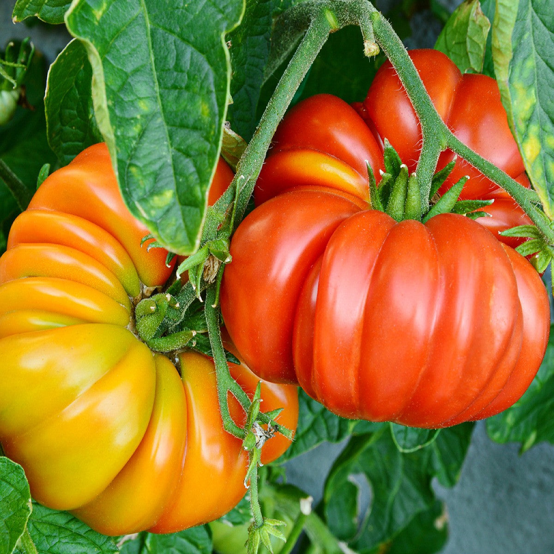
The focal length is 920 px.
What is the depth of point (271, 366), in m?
0.29
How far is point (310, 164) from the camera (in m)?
0.30
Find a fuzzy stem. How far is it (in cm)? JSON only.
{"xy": [270, 121], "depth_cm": 29.9}
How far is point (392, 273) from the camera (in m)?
0.26
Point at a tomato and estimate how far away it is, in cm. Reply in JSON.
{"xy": [384, 311], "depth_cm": 26.1}
